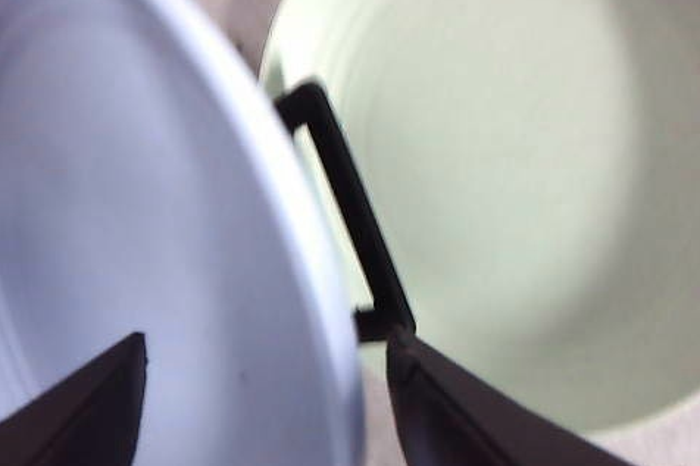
How far do the arm's fingertips sit from the plate at (x=94, y=185)?
A. 4.9 cm
B. 8.2 cm
B
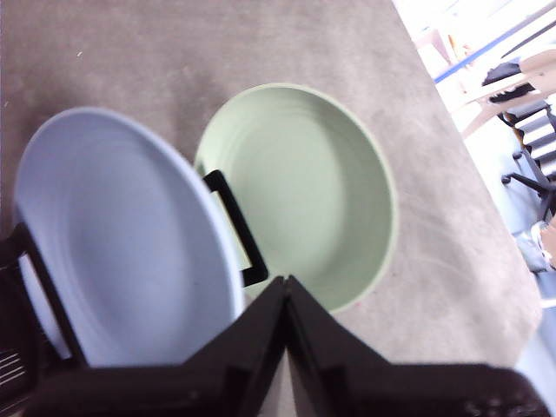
How far do the arm's fingertips sit from the plate at (x=301, y=164)?
A. 22.4 cm
B. 37.5 cm
C. 104.7 cm
D. 62.7 cm
A
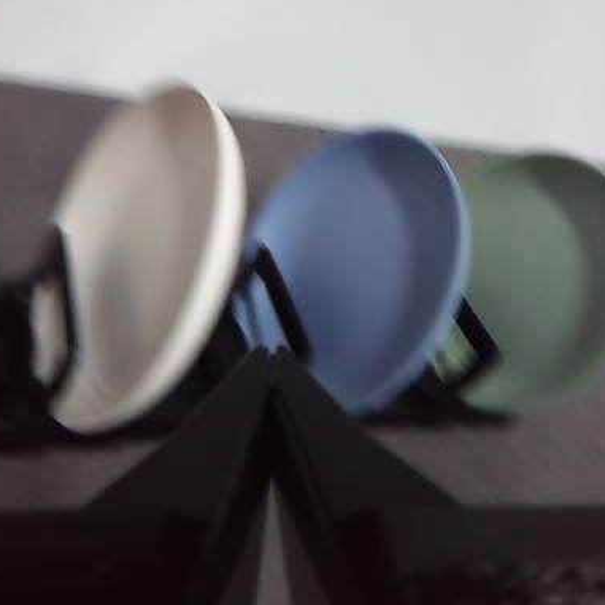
How far do the arm's fingertips sit from the blue plate at (x=364, y=224)?
A. 8.4 cm
B. 18.0 cm
C. 38.3 cm
C
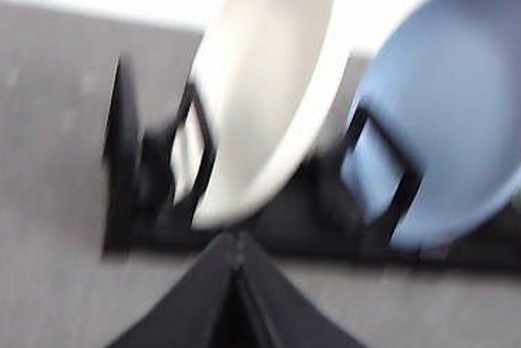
How far do the arm's fingertips sit from the rack at (x=312, y=220)?
A. 19.3 cm
B. 10.6 cm
C. 35.2 cm
D. 64.3 cm
C
